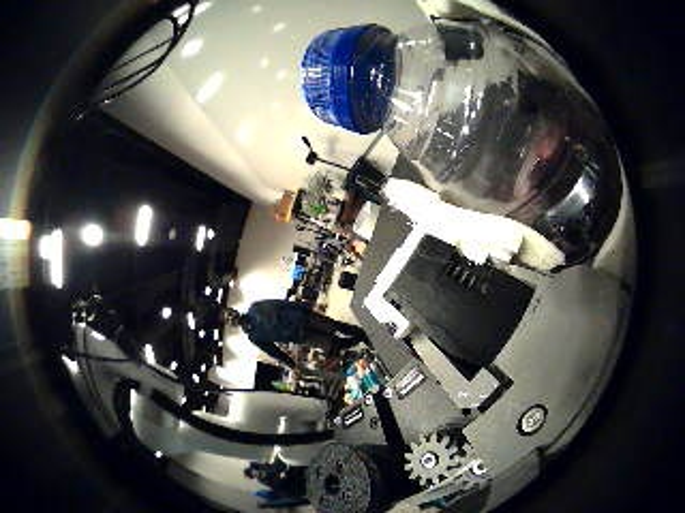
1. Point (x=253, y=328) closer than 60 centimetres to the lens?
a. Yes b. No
b
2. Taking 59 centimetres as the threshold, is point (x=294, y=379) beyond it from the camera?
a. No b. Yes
b
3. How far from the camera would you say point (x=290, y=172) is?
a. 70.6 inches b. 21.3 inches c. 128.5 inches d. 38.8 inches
a
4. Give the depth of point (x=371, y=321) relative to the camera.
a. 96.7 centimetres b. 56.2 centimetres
b
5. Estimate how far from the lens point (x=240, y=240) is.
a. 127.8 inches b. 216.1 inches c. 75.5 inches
b
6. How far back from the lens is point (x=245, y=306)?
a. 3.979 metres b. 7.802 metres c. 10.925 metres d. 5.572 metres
d
